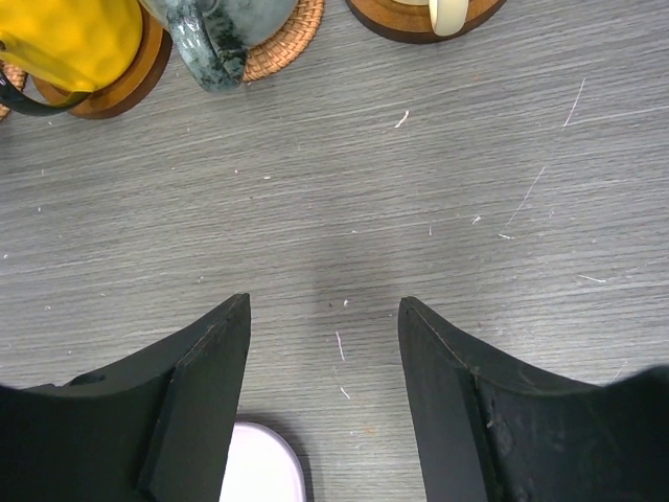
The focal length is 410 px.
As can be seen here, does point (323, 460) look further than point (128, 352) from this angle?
No

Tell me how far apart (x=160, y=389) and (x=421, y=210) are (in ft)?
0.616

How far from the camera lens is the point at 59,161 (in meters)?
0.290

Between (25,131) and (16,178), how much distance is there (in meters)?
0.035

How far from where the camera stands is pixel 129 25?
0.255m

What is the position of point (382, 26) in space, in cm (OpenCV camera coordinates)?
(3.1, -13.4, 23.8)

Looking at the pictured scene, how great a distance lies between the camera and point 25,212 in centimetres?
29.3

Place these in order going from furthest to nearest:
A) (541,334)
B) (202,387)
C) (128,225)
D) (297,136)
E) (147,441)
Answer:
(128,225) → (297,136) → (541,334) → (202,387) → (147,441)

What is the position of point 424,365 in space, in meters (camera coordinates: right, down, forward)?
(0.025, 0.029, 0.108)

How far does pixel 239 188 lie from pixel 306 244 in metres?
0.057

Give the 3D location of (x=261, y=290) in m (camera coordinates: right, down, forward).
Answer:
(-0.041, 0.021, 0.250)

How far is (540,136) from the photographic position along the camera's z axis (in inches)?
8.78

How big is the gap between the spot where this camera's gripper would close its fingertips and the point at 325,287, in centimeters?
9.2

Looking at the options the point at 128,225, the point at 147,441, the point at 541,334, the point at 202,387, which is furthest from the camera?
the point at 128,225

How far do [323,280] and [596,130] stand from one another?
6.67 inches

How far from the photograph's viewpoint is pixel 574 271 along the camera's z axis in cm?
21.4

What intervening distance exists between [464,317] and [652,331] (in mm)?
91

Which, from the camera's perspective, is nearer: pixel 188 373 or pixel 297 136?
pixel 188 373

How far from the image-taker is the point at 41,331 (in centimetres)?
28.1

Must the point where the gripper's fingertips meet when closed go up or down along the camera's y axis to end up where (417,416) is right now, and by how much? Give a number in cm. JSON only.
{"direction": "down", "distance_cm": 2.9}

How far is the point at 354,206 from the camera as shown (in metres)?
0.242

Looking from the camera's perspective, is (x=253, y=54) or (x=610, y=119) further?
(x=253, y=54)

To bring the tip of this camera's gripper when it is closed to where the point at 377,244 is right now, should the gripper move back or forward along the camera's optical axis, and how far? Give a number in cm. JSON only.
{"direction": "forward", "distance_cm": 8.8}

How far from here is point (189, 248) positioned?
262mm

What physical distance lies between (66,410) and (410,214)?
0.679 feet

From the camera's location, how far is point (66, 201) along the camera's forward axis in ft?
0.938

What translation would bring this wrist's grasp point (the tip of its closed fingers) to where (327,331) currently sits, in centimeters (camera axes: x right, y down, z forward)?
(0.1, 2.6, 8.9)
